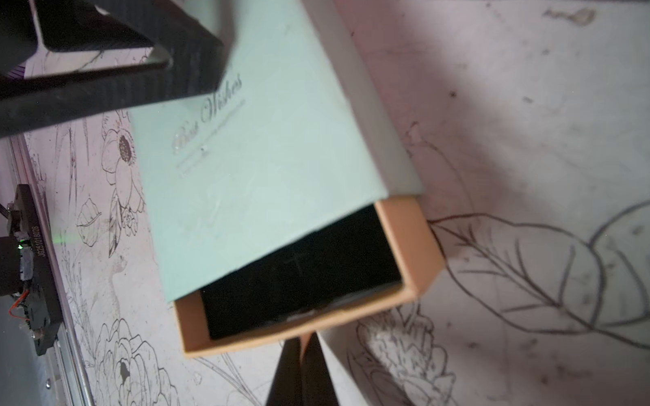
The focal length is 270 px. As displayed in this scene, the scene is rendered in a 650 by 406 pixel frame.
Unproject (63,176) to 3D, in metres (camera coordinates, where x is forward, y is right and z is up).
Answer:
(0.260, -0.272, 0.025)

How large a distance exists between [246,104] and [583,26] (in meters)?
0.086

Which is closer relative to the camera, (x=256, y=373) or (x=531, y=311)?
(x=531, y=311)

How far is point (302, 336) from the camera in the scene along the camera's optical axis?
0.090 m

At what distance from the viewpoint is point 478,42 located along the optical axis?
79mm

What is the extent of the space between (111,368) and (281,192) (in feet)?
0.792

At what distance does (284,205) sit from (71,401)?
34.4 centimetres

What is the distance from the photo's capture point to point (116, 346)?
0.201 m

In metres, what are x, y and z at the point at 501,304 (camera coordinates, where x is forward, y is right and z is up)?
(0.080, 0.047, -0.025)

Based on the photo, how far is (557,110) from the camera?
0.237ft

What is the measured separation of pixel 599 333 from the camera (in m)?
0.071

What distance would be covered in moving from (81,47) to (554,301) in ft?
0.624

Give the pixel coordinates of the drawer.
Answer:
(410,248)

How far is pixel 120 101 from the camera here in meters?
0.076

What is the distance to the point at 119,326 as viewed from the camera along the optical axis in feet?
0.649

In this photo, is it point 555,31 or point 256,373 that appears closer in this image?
point 555,31

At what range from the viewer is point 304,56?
6.8 centimetres
